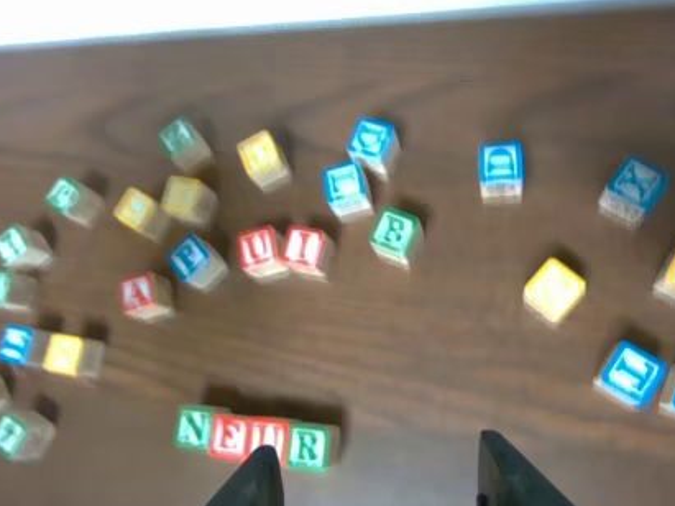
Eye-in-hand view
Question: Pushing the yellow-faced cube at pixel (555, 288) leftward: does that bring it nearer the image centre?
Answer: Yes.

Question: Passing an item from the spot of the yellow-faced cube at pixel (555, 288) to the spot of the green cube at pixel (398, 230), which image direction does it move: right or left?
Answer: Left.

